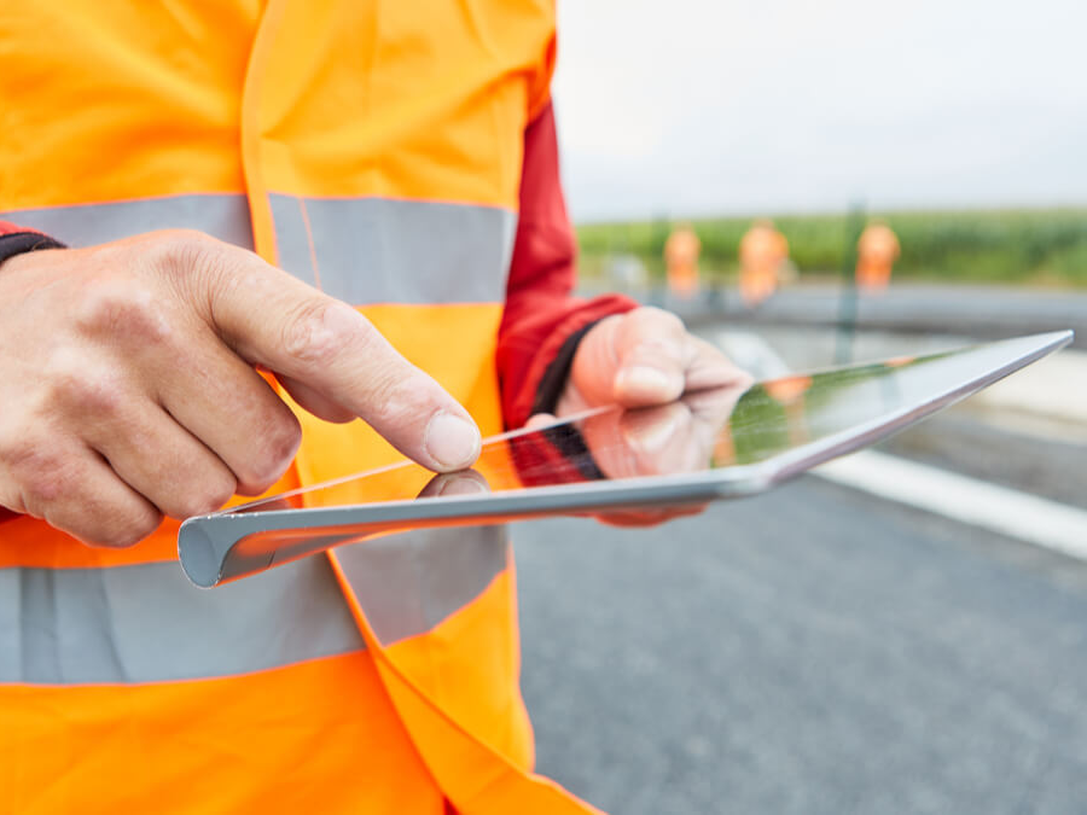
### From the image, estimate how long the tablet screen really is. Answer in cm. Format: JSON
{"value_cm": 24.9}

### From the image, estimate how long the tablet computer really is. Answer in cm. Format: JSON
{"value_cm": 23.8}

